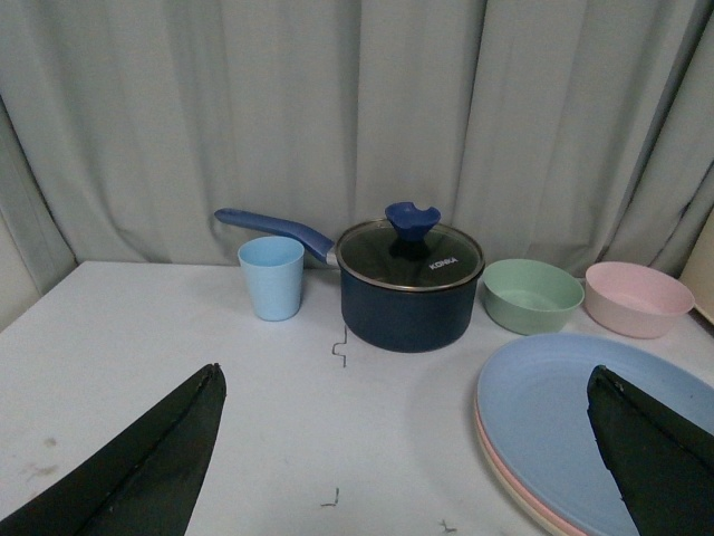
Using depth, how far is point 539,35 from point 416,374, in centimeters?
37.1
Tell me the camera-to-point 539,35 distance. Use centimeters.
45.1
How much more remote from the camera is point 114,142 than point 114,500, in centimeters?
47.6
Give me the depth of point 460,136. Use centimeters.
51.9
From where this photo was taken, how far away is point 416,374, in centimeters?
46.9
